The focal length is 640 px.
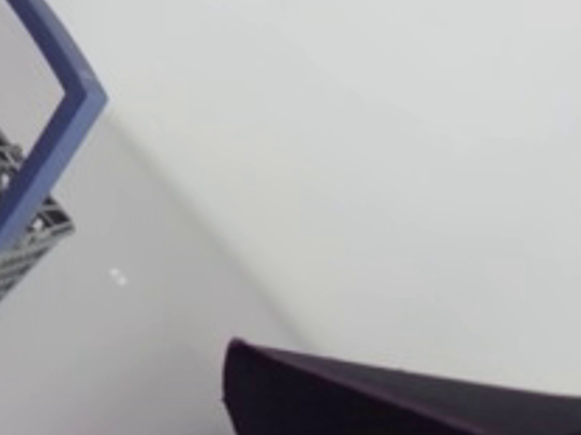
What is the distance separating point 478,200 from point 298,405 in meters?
0.733

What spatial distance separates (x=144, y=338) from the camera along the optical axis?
54.2 centimetres

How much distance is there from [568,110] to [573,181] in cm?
8.2

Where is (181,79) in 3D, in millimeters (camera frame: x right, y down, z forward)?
(-145, -187, 851)

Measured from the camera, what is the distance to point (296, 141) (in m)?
0.824

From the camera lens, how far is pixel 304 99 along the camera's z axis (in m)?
0.816

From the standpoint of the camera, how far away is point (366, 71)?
79.5 centimetres

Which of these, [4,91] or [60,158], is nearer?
[60,158]

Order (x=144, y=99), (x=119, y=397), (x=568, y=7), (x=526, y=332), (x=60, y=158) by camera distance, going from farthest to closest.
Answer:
(x=144, y=99)
(x=526, y=332)
(x=568, y=7)
(x=119, y=397)
(x=60, y=158)

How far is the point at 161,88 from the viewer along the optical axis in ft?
2.819

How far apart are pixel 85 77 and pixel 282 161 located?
58.9 centimetres

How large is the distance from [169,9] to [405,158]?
0.377 metres

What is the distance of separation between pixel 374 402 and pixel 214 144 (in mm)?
794

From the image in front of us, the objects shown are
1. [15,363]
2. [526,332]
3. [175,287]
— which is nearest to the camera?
[15,363]

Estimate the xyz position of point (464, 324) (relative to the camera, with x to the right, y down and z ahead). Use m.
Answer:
(0.230, 0.132, 0.795)

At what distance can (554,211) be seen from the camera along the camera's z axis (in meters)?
0.756

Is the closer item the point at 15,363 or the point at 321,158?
the point at 15,363

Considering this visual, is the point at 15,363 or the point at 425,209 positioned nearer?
the point at 15,363

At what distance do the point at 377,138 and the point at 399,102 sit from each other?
5.4cm

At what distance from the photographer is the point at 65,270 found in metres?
0.516

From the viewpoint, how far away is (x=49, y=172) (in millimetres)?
252

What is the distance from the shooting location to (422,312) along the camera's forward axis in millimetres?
805

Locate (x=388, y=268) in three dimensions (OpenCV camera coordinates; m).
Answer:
(0.128, 0.063, 0.813)
